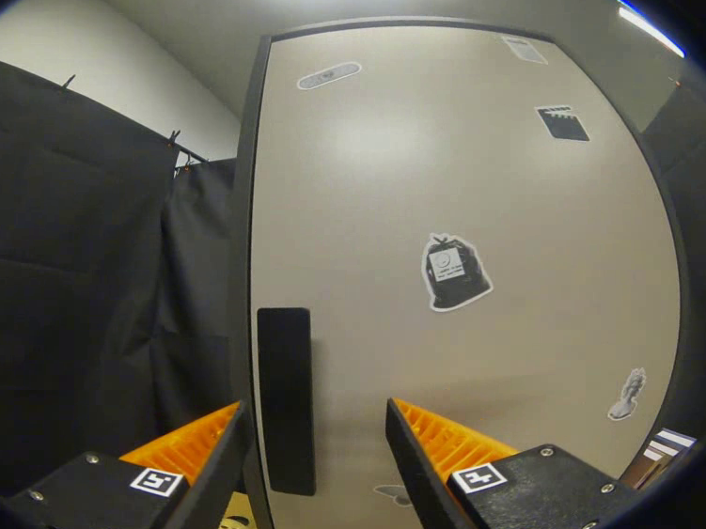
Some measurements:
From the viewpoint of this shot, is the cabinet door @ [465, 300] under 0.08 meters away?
no
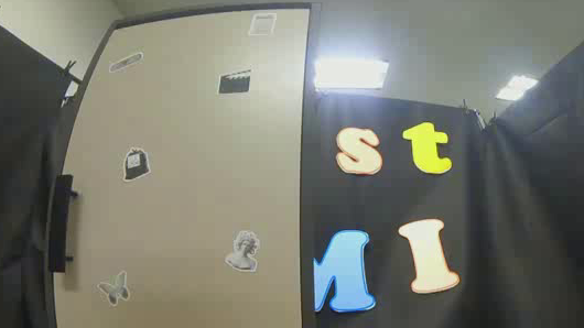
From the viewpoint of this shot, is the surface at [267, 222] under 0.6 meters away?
yes
